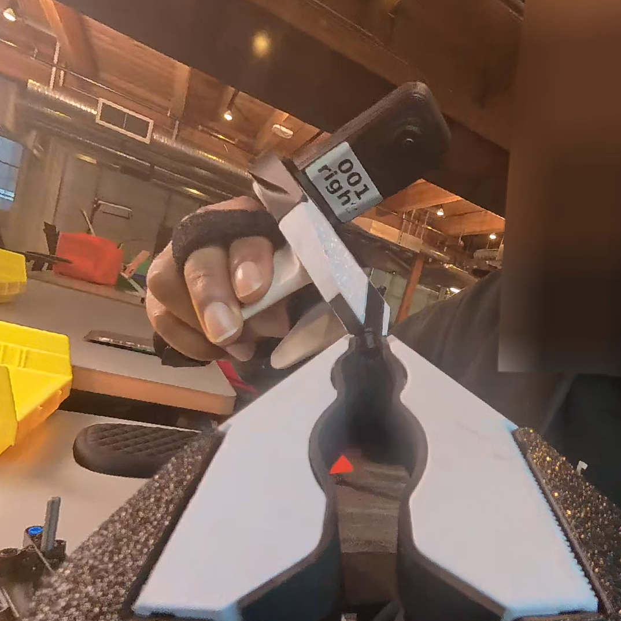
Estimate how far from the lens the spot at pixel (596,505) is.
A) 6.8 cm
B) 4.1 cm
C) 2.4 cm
A)
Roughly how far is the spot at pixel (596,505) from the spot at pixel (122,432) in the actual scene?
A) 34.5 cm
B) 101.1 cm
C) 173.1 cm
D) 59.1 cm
D)
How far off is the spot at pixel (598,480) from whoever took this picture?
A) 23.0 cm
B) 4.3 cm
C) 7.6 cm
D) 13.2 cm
A)
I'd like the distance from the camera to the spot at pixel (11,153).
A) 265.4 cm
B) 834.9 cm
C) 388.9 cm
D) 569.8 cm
D)
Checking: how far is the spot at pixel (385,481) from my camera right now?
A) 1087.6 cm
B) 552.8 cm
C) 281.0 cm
C)
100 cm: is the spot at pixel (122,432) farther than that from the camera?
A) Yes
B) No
B)
